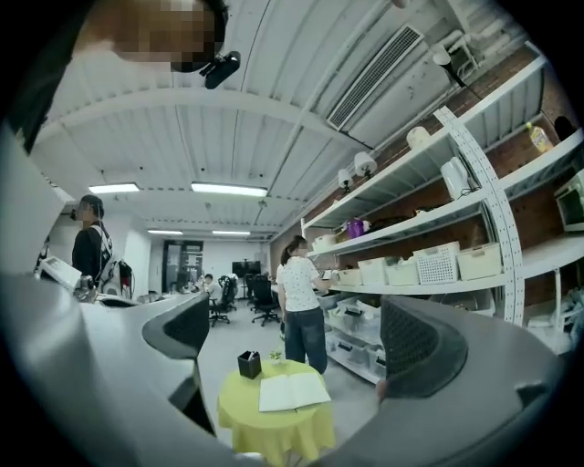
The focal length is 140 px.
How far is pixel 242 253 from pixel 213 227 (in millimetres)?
1896

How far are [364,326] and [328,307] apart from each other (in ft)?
1.76

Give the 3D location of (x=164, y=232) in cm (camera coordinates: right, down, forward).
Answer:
(-410.6, 4.4, 354.2)

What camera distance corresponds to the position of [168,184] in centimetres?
214.6

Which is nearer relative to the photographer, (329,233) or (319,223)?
(319,223)

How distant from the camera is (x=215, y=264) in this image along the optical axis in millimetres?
5342

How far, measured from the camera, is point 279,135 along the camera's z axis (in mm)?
1613

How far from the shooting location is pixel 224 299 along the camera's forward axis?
3000 millimetres

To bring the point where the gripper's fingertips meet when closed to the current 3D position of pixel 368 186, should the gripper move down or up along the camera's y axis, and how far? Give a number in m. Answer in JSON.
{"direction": "up", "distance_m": 0.421}

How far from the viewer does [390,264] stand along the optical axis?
931 mm

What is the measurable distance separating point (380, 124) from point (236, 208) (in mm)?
3527

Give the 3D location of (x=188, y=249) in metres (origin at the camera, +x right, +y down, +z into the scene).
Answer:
(-4.408, 0.799, 5.080)

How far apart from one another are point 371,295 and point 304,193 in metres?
2.50

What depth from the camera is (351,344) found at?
3.337ft

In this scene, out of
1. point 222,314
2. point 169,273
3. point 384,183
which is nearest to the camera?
point 384,183

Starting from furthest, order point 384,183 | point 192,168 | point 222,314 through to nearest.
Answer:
1. point 222,314
2. point 192,168
3. point 384,183

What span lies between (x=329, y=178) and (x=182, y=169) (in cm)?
273.3

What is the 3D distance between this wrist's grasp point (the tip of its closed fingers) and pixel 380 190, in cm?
141.0

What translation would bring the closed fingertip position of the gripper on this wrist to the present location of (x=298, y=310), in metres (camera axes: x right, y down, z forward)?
(0.068, 0.634, 0.984)

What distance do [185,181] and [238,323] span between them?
3357 mm

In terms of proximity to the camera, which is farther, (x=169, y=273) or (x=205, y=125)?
(x=169, y=273)

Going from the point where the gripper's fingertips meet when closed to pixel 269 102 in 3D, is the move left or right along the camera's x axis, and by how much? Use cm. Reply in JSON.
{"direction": "left", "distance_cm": 21.8}

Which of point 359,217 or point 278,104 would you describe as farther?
point 359,217

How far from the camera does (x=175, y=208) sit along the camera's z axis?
3.12 m

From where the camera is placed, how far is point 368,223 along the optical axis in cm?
130.6

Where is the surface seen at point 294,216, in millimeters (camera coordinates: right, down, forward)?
(73, -403, 3903)

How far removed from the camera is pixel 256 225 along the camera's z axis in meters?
5.01
